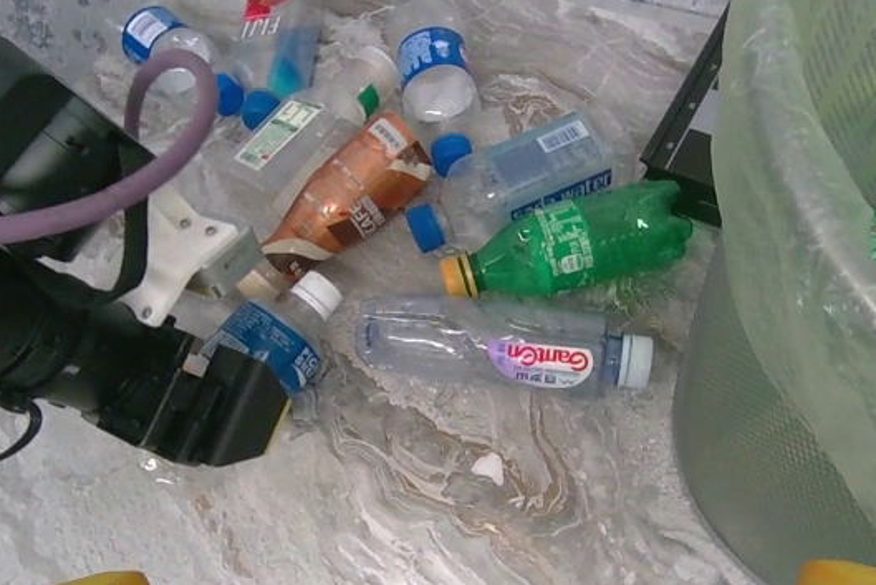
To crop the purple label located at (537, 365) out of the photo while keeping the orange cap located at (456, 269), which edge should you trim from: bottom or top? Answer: bottom
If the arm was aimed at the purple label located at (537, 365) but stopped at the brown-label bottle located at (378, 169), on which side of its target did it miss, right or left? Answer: left
